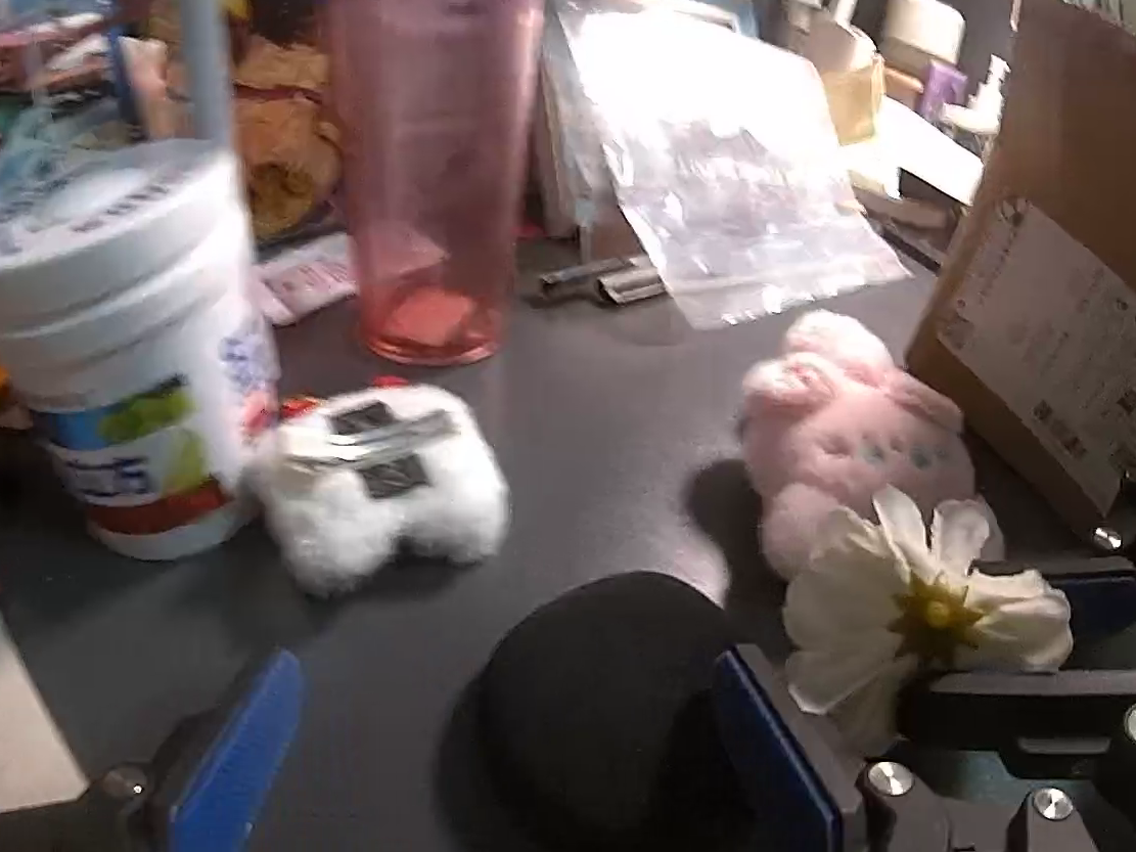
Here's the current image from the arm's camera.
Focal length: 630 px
**Which way should the wrist shift in the image, right or left, to go from hovering above the white fluffy pouch to hovering above the black foam ball?**
right

**Which way should the camera pan to push the white jar further from the centre of the view, left or right?**
right

**Suppose the planner flips the frame vertically. Which side, left or right, holds the white jar?**
left

**If the arm picks up objects in order from the right of the image to the left, which does it grab first, the white fluffy pouch or the black foam ball?**
the black foam ball

